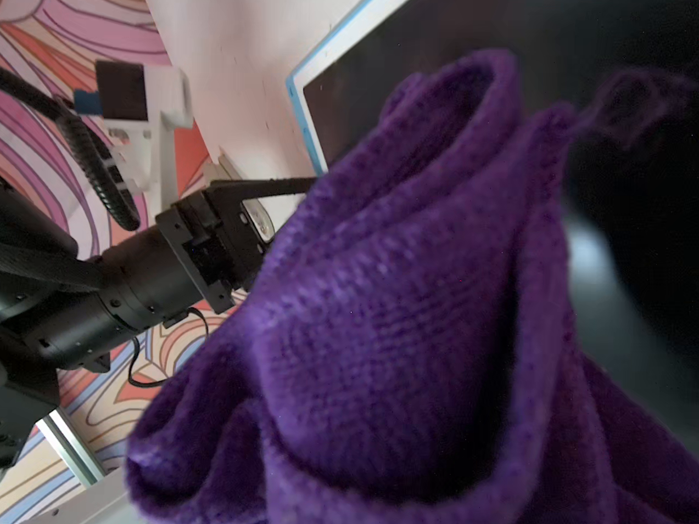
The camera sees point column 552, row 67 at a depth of 0.111 m.
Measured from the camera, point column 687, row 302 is 0.098 m away.
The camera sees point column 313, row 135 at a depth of 0.279 m.
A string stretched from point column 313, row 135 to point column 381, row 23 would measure 0.116 m.
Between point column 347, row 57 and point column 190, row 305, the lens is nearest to point column 347, row 57.
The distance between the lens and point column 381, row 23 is 0.171 m.
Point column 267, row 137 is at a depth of 0.379 m.
